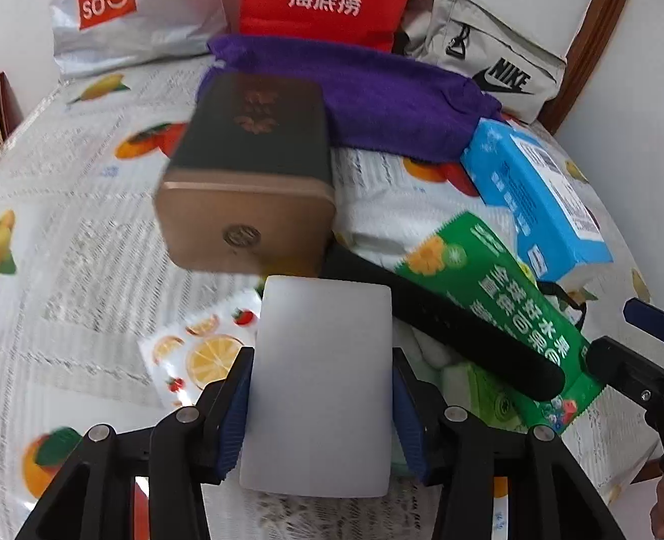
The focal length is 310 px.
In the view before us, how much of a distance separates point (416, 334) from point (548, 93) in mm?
586

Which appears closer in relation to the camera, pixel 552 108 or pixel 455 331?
pixel 455 331

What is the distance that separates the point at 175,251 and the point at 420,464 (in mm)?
140

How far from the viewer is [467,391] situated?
0.122 metres

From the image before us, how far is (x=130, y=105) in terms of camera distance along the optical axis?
231mm

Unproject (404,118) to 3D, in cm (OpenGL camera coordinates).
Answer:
(6.1, 12.6, -23.1)

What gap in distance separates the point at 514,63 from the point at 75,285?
0.624 meters

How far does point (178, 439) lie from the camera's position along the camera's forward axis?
0.061 m

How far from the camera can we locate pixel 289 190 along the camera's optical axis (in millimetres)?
121

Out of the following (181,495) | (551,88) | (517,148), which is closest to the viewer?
(181,495)

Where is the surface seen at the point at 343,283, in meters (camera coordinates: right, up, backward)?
(0.004, -0.005, -0.119)

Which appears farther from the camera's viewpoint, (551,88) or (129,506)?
(551,88)

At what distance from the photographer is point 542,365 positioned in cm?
10.5

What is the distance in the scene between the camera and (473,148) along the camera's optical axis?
0.837ft

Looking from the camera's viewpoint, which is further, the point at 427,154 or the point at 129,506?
the point at 427,154

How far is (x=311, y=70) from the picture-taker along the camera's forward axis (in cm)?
32.6

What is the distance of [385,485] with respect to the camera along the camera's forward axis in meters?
0.089

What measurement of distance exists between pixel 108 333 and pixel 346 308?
11.9 centimetres

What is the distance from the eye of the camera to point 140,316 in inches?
5.29

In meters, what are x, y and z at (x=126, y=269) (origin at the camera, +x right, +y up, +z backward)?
(-0.114, 0.001, -0.146)

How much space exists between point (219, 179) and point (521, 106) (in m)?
0.571

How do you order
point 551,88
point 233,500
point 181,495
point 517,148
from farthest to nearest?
1. point 551,88
2. point 517,148
3. point 233,500
4. point 181,495

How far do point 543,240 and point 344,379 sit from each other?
18.9cm
